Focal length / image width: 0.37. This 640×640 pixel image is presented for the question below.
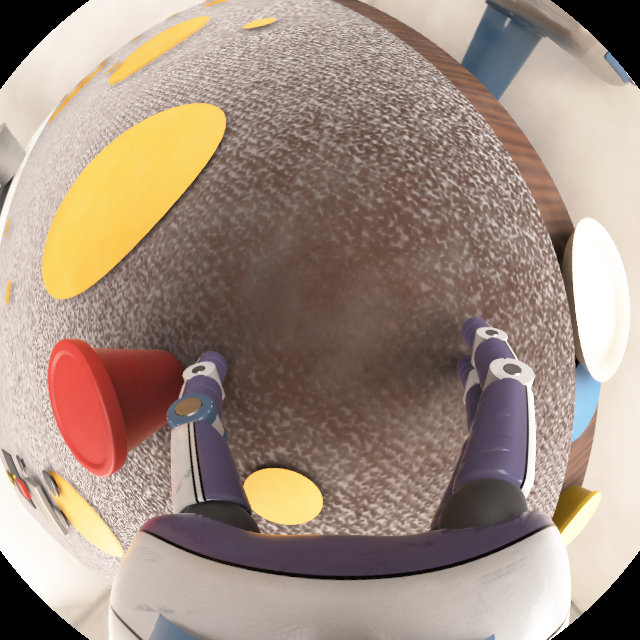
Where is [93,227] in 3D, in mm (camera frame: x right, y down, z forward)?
(-228, -93, 148)

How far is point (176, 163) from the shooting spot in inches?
5.64

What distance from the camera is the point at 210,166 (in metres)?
0.144

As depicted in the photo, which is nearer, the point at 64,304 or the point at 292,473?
the point at 292,473

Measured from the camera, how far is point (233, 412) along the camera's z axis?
13.7 cm

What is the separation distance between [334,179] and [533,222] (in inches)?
6.60

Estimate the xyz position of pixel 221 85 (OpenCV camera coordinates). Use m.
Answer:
(-0.105, -0.250, 0.149)

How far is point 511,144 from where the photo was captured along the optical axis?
0.166 metres

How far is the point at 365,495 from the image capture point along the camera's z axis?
13.1cm

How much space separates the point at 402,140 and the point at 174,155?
0.619ft

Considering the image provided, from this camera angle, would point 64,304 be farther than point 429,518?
Yes

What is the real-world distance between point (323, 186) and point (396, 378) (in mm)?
129

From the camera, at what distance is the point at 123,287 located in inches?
5.73

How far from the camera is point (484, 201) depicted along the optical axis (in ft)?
0.431

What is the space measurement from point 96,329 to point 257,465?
183 mm

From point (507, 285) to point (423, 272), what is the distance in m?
0.069

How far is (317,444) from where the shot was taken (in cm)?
13.4

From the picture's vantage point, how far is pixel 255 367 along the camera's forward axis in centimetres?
13.7

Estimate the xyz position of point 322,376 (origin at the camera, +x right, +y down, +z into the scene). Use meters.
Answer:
(0.001, 0.033, 0.135)

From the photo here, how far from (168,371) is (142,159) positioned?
0.673 ft
